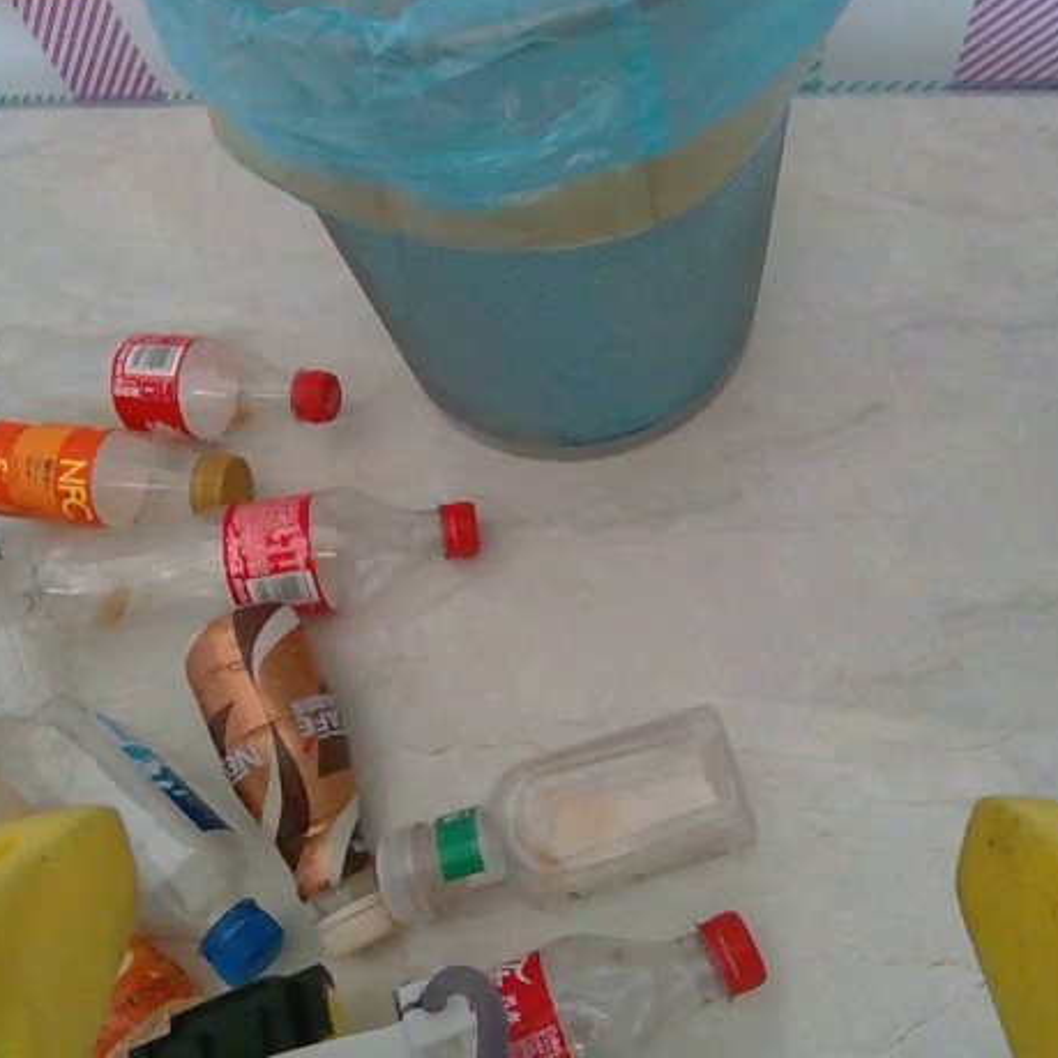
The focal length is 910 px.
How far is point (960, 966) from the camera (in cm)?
37.6
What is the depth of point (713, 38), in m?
0.272
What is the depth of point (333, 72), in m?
0.266
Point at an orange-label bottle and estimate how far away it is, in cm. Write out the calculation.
Location: (28, 469)
Opposite edges: (35, 516), (42, 424)
Size in the image = √((42 − 35)² + (516 − 424)²) = 92 px
Real size ≈ 5.2 cm
Depth = focal length × real size ÷ size in the image = 910 × 5.2 ÷ 92 = 51.4 cm
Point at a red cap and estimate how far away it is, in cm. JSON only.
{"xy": [731, 943], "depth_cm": 36.8}
